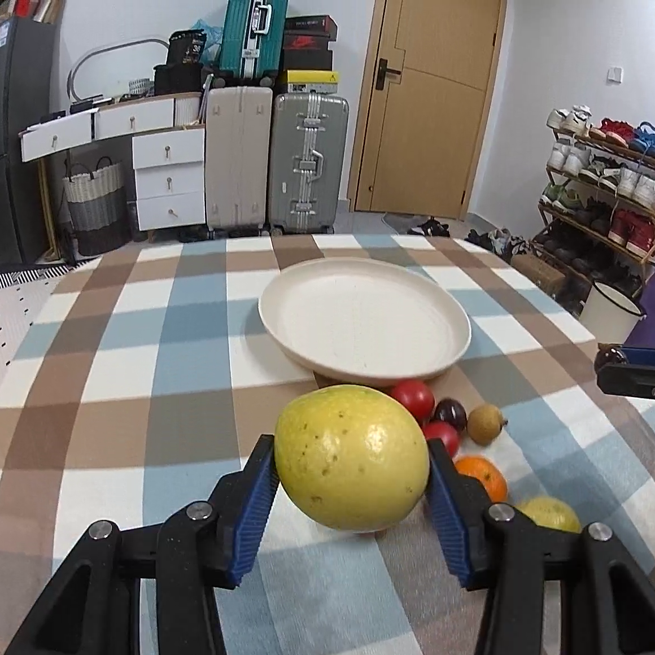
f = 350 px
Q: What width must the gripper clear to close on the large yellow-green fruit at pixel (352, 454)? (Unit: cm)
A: 4.6 cm
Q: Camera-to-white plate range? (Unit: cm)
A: 34.0 cm
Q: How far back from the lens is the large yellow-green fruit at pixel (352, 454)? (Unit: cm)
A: 9.1 cm
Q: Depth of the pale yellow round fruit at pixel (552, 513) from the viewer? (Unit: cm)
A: 14.6 cm
